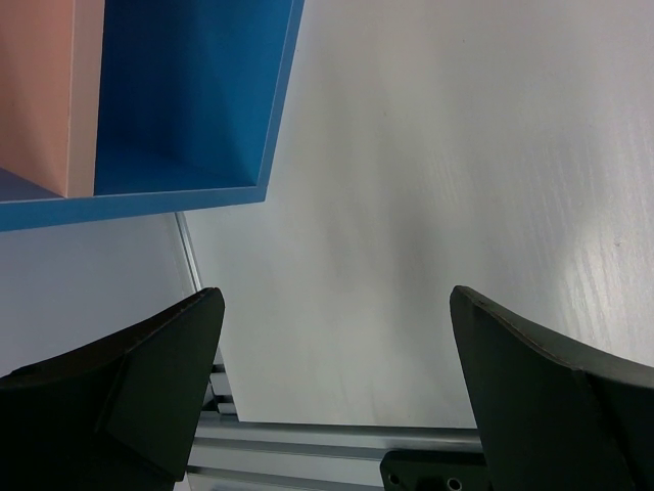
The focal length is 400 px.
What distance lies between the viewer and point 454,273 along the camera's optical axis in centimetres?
23.6

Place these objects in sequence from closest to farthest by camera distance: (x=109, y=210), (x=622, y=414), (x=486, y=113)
(x=622, y=414) < (x=109, y=210) < (x=486, y=113)

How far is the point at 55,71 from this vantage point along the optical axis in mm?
151

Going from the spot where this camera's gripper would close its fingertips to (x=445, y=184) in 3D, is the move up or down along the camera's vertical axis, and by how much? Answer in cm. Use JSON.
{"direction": "up", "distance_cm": 5.5}

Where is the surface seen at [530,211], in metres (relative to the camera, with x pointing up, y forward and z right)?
(0.019, 0.212, 0.106)

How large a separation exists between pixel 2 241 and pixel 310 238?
0.218 m

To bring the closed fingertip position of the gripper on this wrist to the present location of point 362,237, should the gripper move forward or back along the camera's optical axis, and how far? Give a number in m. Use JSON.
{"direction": "forward", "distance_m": 0.110}

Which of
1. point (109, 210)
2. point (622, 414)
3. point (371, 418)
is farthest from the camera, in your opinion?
point (371, 418)

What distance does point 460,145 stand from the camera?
22.3cm

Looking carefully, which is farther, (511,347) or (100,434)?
(511,347)

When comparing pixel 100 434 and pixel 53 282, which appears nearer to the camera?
pixel 100 434

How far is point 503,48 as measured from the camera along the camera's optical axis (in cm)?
20.5

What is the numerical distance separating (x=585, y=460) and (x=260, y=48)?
0.267m

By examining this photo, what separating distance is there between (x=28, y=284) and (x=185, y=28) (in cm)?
21.8

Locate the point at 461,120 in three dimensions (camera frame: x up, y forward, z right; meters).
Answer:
(0.070, 0.220, 0.072)

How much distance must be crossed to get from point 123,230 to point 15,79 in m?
0.210

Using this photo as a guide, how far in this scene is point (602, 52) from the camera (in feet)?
0.614

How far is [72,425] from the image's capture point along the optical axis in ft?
0.217

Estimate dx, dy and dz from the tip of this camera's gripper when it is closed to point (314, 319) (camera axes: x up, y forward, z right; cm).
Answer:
(-3.3, 13.7, -1.4)

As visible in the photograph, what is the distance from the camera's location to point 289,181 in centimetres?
27.7

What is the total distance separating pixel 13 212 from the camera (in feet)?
0.483

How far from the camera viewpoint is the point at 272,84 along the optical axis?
10.15 inches

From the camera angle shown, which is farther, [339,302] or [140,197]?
[339,302]

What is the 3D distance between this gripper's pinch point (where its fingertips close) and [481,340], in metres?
0.055

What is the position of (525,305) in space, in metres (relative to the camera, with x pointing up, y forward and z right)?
(-0.033, 0.221, 0.108)

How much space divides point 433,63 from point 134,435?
0.221 meters
